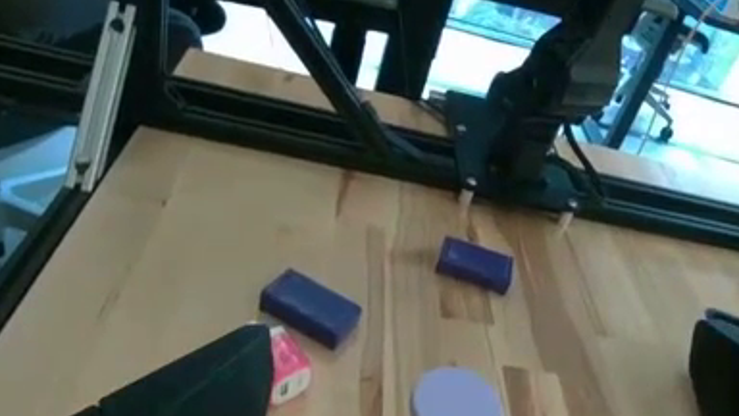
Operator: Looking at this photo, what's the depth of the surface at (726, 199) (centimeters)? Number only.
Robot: 72.4
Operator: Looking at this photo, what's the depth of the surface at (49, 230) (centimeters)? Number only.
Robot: 45.9
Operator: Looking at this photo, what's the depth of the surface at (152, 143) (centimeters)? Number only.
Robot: 57.2
